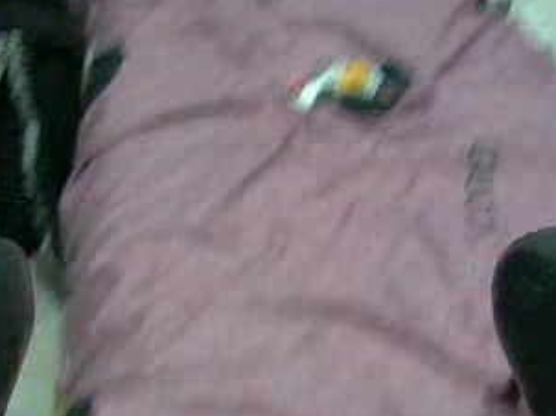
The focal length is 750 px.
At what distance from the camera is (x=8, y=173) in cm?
108.3

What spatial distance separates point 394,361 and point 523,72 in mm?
409

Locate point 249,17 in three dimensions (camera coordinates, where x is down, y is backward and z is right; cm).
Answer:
(-22.0, -87.6, -3.5)

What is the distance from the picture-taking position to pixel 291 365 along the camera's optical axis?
0.47 metres

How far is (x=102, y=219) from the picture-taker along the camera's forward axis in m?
0.63

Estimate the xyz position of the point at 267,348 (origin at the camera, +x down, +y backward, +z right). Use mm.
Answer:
(92, -486, -8)

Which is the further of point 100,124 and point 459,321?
point 100,124

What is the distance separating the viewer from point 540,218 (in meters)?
0.59

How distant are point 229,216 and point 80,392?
182 mm

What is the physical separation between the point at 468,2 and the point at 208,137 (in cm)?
38.6

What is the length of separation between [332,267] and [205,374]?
0.422 ft

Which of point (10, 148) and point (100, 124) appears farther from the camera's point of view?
point (10, 148)

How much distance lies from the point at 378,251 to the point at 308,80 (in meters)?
0.26

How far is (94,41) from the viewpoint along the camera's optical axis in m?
0.91

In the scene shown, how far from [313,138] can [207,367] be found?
27.3cm

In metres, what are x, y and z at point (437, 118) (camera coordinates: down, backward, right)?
(-0.081, -0.698, 0.143)

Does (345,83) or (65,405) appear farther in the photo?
(345,83)

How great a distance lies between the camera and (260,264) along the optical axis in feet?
1.81

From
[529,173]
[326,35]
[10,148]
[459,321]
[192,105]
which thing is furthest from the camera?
[10,148]

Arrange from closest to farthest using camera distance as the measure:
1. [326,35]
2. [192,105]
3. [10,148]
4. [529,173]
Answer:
[529,173] → [192,105] → [326,35] → [10,148]

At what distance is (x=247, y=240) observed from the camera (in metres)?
0.58

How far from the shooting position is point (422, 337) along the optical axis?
1.612 feet

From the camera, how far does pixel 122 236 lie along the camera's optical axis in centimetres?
59.9
